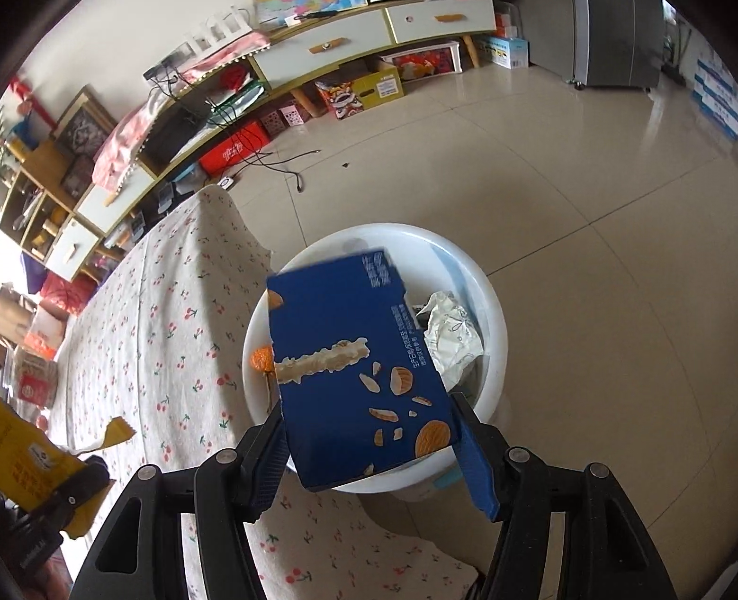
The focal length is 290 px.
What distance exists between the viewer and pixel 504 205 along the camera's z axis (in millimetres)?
565

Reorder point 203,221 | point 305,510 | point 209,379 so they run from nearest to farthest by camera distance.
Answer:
point 305,510 < point 209,379 < point 203,221

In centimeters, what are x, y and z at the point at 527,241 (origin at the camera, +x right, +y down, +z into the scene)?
(31.3, -12.1, 51.3)

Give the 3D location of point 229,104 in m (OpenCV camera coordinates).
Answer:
(-0.473, -0.680, 0.754)

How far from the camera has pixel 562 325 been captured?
0.425 meters

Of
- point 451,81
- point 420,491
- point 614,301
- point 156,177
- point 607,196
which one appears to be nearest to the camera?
point 420,491

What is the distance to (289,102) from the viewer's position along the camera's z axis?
3.014 feet

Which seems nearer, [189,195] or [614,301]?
[614,301]

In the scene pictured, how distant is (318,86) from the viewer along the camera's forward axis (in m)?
0.847

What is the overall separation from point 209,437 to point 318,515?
0.105 meters

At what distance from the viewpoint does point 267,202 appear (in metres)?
0.796

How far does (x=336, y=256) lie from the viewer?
23.4cm

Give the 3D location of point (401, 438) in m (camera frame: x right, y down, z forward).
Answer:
(0.011, 0.048, 0.093)

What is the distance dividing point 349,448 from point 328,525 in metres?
0.166

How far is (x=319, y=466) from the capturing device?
0.292ft

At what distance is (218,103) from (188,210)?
2.601 feet

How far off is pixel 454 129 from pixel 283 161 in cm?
56.0

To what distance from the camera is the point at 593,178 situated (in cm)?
53.8

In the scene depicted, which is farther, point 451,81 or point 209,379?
point 451,81

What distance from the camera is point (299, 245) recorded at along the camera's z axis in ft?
2.201

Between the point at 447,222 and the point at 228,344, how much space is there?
49.9 cm

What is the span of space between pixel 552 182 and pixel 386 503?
75.9cm

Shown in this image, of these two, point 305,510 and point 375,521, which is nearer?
point 305,510
